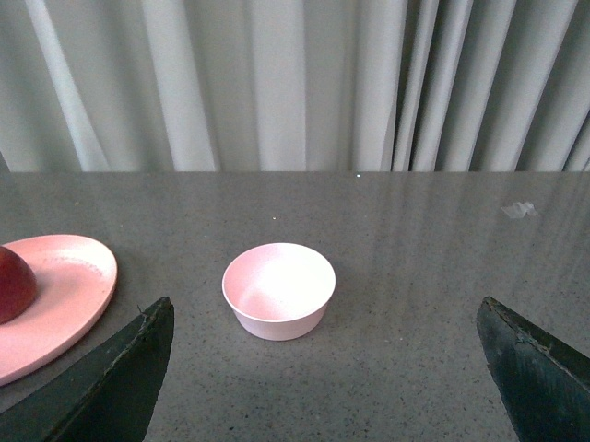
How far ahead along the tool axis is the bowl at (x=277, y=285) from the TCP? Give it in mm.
273 millimeters ahead.
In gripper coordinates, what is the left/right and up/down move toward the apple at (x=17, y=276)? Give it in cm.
Go 30.9 centimeters left and 17.5 centimeters down.
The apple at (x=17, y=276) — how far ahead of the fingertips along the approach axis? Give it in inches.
Roughly 9.2 inches ahead of the tips.
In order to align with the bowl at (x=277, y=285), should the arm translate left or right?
Left, judging by the image.
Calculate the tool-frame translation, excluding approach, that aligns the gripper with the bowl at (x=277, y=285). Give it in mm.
You'd move 30 millimeters left and 217 millimeters down.
